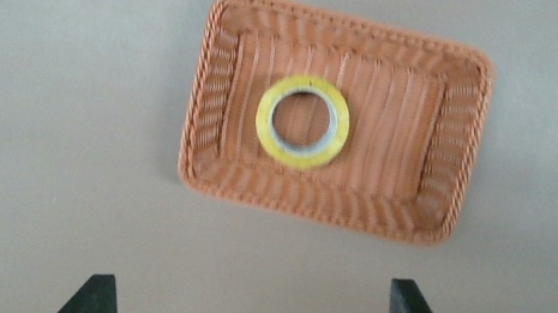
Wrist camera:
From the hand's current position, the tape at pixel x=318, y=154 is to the right.
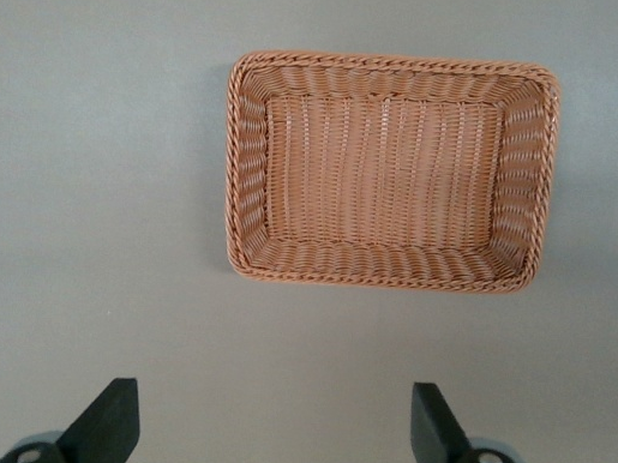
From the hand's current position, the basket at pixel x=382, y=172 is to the right.
